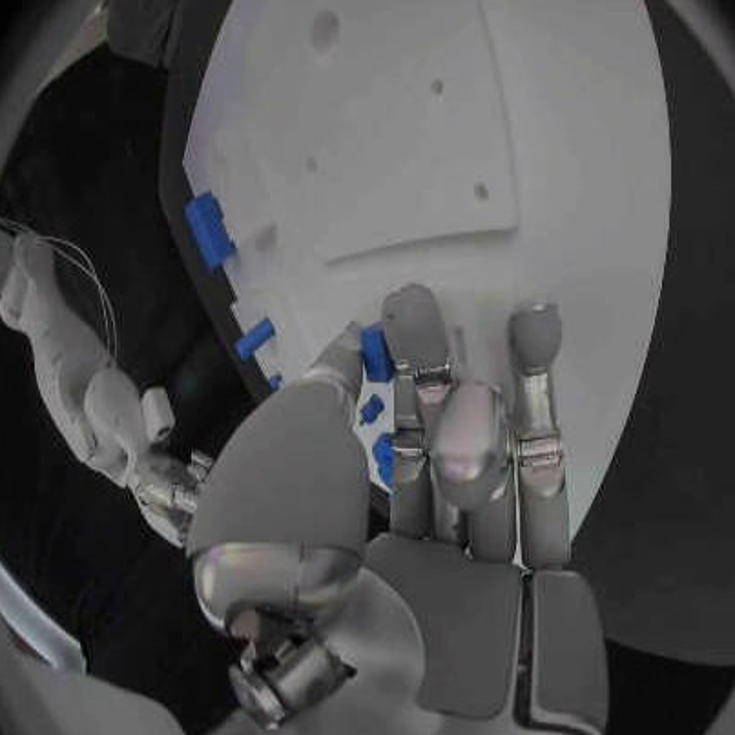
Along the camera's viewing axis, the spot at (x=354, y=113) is 8.8 cm out.
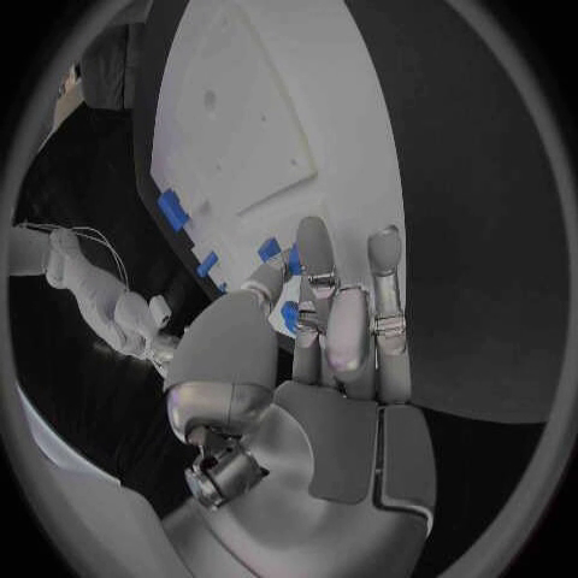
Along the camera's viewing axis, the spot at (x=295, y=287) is 22.1 cm out.
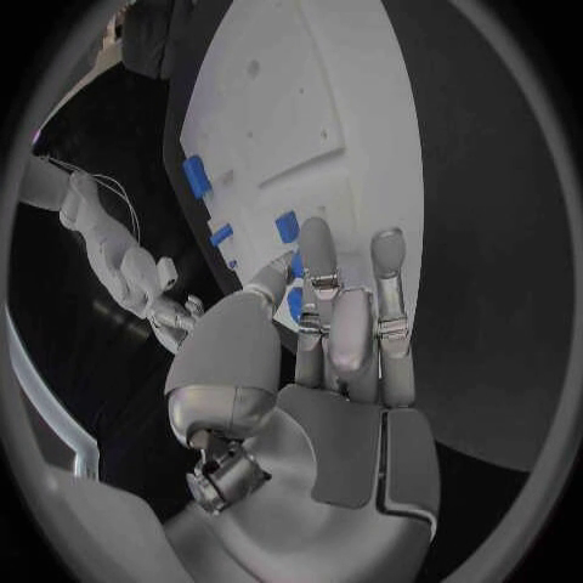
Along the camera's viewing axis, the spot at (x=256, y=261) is 30.0 cm out.
